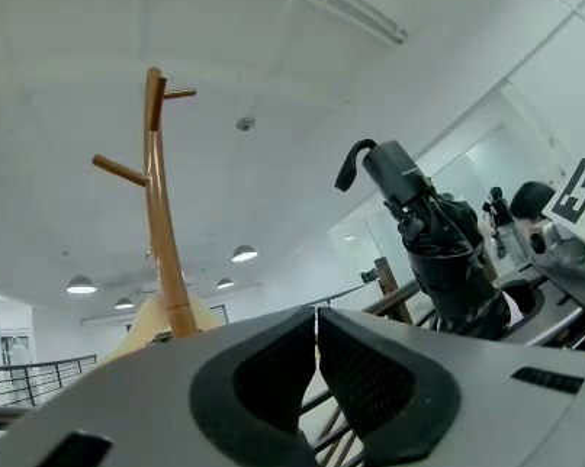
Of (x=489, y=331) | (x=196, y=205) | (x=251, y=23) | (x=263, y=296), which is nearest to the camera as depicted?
(x=489, y=331)

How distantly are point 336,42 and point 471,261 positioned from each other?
288.9 cm

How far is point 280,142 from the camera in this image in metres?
3.336

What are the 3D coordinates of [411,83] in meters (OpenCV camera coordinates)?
(1.360, -1.708, 1.937)

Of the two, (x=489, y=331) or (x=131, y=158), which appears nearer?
(x=489, y=331)

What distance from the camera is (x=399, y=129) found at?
224.0 centimetres

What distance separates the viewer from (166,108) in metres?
2.149

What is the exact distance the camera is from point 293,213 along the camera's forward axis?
4438 mm

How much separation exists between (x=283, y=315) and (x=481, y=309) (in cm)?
13.4

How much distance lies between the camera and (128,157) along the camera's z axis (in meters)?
2.601

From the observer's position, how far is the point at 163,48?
1.522 meters

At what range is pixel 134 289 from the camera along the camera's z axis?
572.5 centimetres

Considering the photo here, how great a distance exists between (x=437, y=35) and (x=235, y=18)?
2.151 metres

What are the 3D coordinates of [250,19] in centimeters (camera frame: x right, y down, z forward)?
(-46.1, -201.2, 150.5)

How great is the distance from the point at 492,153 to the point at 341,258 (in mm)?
3404

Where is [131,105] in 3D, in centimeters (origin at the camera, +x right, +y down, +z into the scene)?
(-186.6, -136.8, 194.5)

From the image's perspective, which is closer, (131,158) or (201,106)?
(201,106)

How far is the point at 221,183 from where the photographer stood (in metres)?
3.793

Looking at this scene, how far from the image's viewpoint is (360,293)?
307.8 centimetres

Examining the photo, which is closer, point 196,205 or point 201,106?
point 201,106

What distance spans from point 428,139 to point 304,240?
300.1 centimetres

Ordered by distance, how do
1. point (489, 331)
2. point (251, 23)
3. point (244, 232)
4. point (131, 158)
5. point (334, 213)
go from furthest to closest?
1. point (244, 232)
2. point (334, 213)
3. point (131, 158)
4. point (251, 23)
5. point (489, 331)

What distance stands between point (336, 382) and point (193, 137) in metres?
3.246
